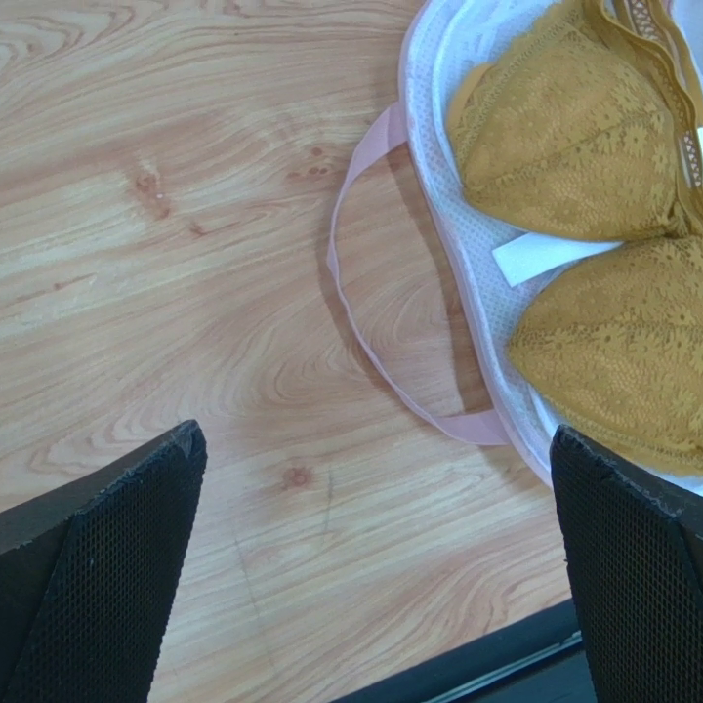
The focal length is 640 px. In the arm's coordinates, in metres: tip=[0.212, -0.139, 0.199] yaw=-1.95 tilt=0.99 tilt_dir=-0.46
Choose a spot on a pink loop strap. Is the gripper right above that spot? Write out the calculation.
Pink loop strap: at (362, 338)
Going straight down, the gripper lands at: (332, 433)
Error right in the image ~ 0.016 m
Error up in the image ~ 0.052 m
Image right, in the arm's axes = (cos(yaw), sin(yaw)) = (cos(-1.95), sin(-1.95)) = (-0.370, -0.929)
Image up, in the arm's axes = (-sin(yaw), cos(yaw)) = (0.929, -0.370)
Move = error right * image right + error up * image up = 0.016 * (-0.370, -0.929) + 0.052 * (0.929, -0.370) = (0.042, -0.034) m
Goal = tip + move = (0.212, -0.139) + (0.042, -0.034) = (0.254, -0.173) m
Distance to move = sqrt(0.042**2 + (-0.034)**2) = 0.054 m
Lined up (within 0.02 m)? 0.054 >= 0.02, so no
